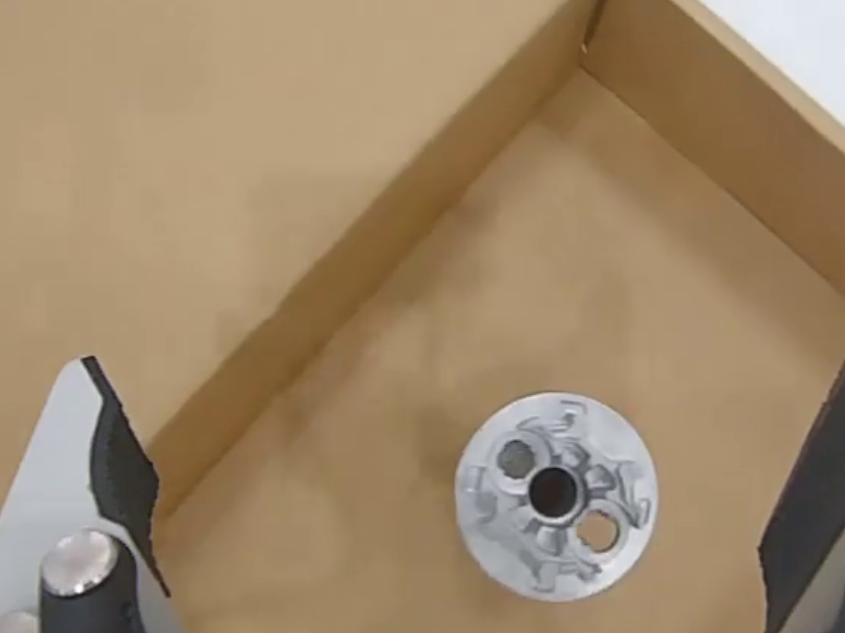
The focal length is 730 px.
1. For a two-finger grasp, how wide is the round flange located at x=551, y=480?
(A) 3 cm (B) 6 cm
(B) 6 cm
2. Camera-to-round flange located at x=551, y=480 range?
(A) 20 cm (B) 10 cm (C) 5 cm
(A) 20 cm
